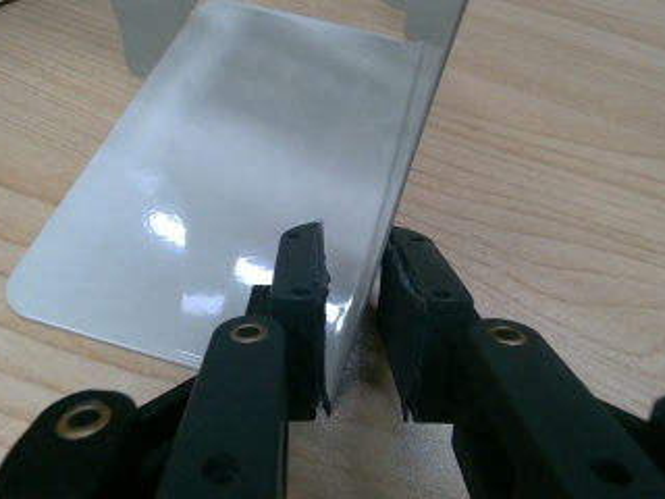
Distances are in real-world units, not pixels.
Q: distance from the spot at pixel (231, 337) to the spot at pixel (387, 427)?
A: Estimated: 49 millimeters.
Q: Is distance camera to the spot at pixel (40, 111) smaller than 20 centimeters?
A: yes
